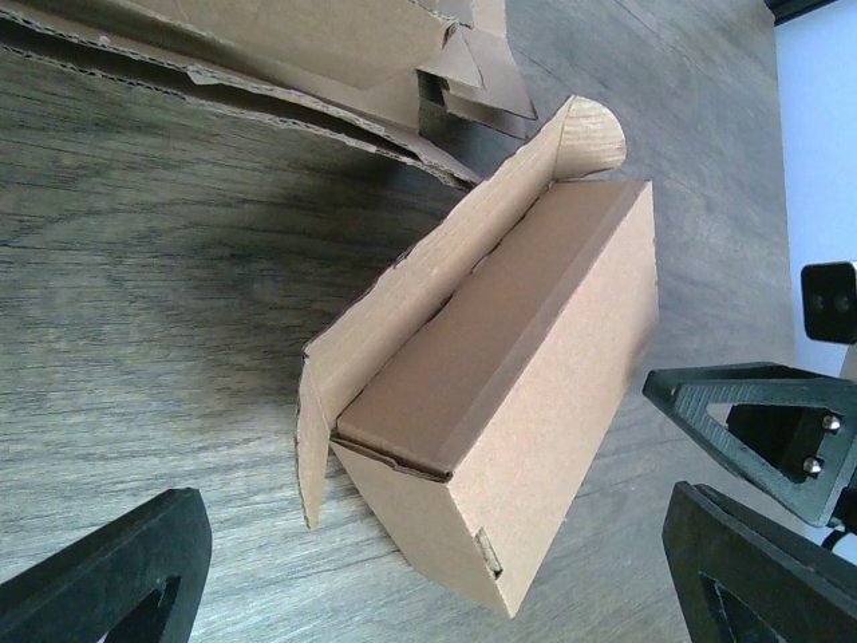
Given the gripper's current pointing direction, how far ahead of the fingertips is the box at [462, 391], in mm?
77
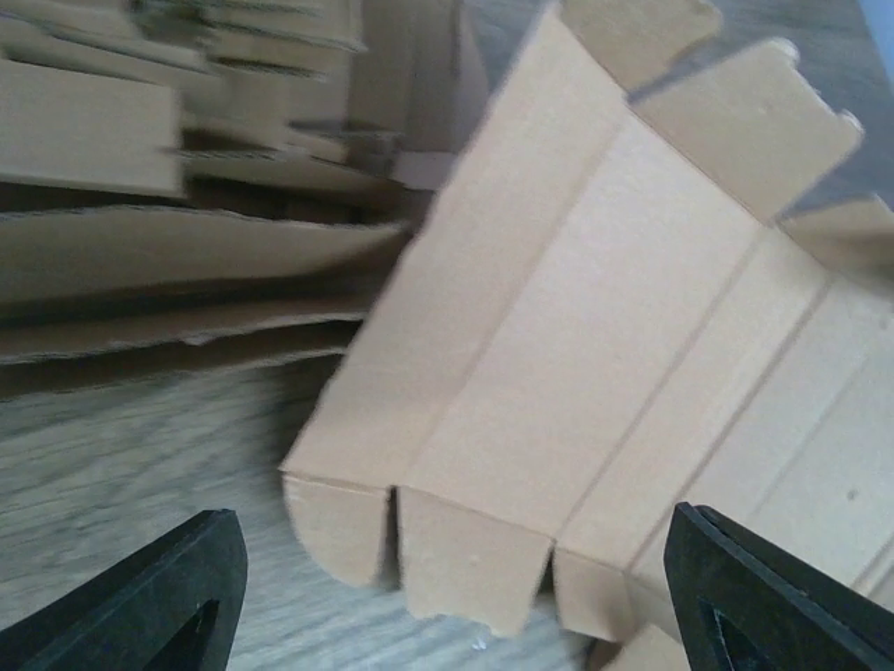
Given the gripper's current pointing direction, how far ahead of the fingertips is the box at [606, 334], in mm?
141
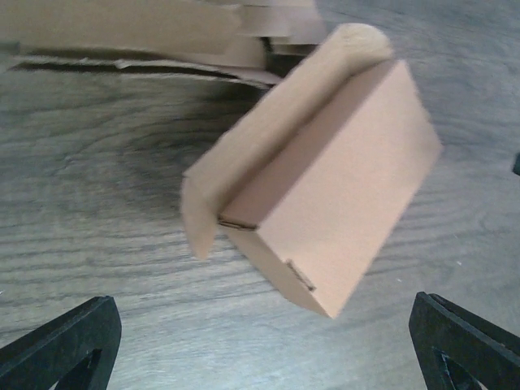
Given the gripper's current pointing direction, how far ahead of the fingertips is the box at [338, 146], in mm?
134
